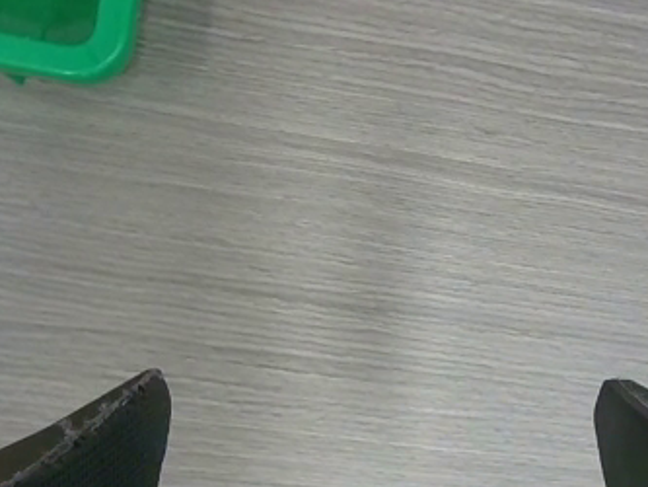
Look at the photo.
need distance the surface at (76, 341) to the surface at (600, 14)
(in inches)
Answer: 10.7
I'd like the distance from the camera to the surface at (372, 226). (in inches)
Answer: 13.2
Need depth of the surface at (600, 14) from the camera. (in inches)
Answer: 13.5
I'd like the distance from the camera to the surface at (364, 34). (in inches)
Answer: 13.3
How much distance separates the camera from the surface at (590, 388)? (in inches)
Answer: 13.2
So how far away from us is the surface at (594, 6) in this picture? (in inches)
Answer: 13.5
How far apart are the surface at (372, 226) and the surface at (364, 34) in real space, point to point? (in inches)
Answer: 3.3
